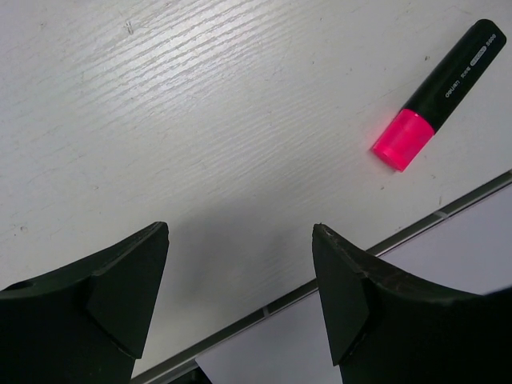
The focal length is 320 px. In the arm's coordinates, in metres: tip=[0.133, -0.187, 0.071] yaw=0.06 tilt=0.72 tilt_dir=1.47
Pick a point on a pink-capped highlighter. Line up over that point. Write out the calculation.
Pink-capped highlighter: at (440, 95)
Where the gripper would land: (229, 203)
Error right in the picture ≈ 0.131 m
Error up in the picture ≈ 0.069 m
Picture right, in the arm's axes = (cos(yaw), sin(yaw)) = (cos(0.06), sin(0.06)) = (0.998, 0.060)
Picture up, in the arm's axes = (-sin(yaw), cos(yaw)) = (-0.060, 0.998)
Move = error right · picture right + error up · picture up = 0.131 · (0.998, 0.060) + 0.069 · (-0.060, 0.998) = (0.127, 0.077) m
Goal = tip + move = (0.133, -0.187) + (0.127, 0.077) = (0.260, -0.110) m
Length of the move = √(0.127² + 0.077²) = 0.149 m
Lined up to begin with (within 0.02 m)? 0.149 ≥ 0.02, so no
